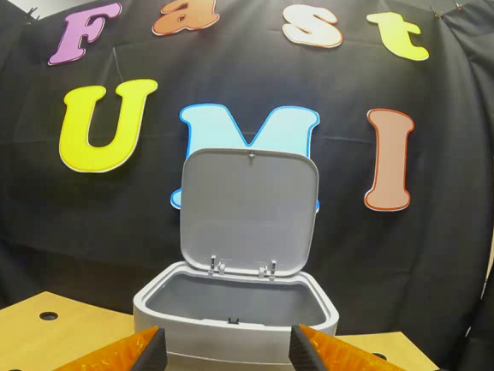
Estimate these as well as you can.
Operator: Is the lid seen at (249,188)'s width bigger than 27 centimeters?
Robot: nope
